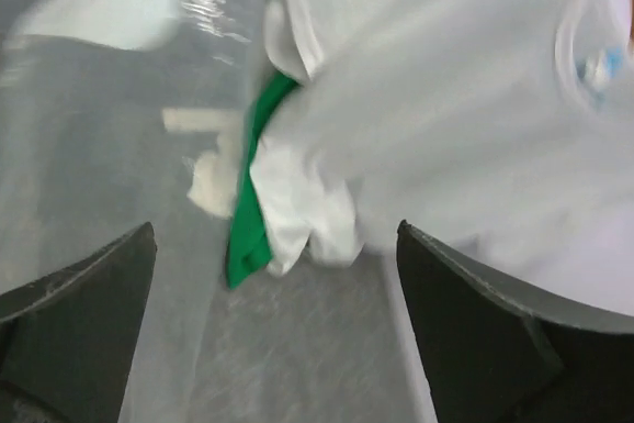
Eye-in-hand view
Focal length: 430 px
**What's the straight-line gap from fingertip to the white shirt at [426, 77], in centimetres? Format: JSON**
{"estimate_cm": 34.2}

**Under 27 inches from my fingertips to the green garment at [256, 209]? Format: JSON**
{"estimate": true}

